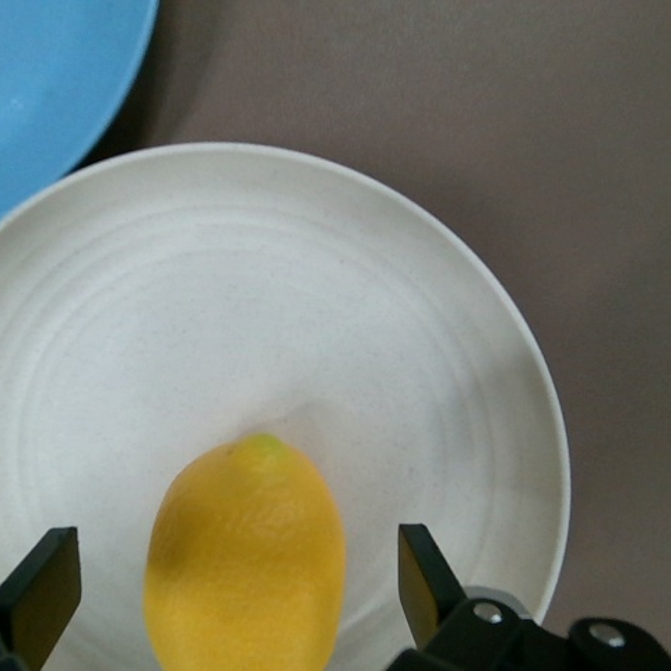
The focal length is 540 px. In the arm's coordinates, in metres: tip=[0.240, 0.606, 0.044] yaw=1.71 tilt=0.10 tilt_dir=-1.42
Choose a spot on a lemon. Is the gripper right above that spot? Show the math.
Lemon: at (245, 579)
Going straight down, the gripper lands at: (239, 534)
Gap right in the image ≈ 0.005 m
Gap up in the image ≈ 0.001 m
Image right, in the arm's axes = (cos(yaw), sin(yaw)) = (cos(1.71), sin(1.71)) = (-0.139, 0.990)
Image up, in the arm's axes = (-sin(yaw), cos(yaw)) = (-0.990, -0.139)
Move = gap right × image right + gap up × image up = 0.005 × (-0.139, 0.990) + 0.001 × (-0.990, -0.139) = (-0.002, 0.005) m
Target = tip + move = (0.240, 0.606) + (-0.002, 0.005) = (0.238, 0.611) m
Length of the move = √((-0.002)² + 0.005²) = 0.005 m
Lined up (within 0.02 m)? 0.005 < 0.02, so yes
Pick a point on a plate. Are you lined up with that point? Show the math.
Plate: at (189, 297)
Going straight down, the gripper lands at: (239, 534)
Gap right in the image ≈ -0.020 m
Gap up in the image ≈ 0.071 m
Image right, in the arm's axes = (cos(yaw), sin(yaw)) = (cos(1.71), sin(1.71)) = (-0.139, 0.990)
Image up, in the arm's axes = (-sin(yaw), cos(yaw)) = (-0.990, -0.139)
Move = gap right × image right + gap up × image up = -0.020 × (-0.139, 0.990) + 0.071 × (-0.990, -0.139) = (-0.068, -0.030) m
Target = tip + move = (0.240, 0.606) + (-0.068, -0.030) = (0.172, 0.576) m
Length of the move = √((-0.068)² + (-0.030)²) = 0.074 m
Lined up (within 0.02 m)? 0.074 ≥ 0.02, so no
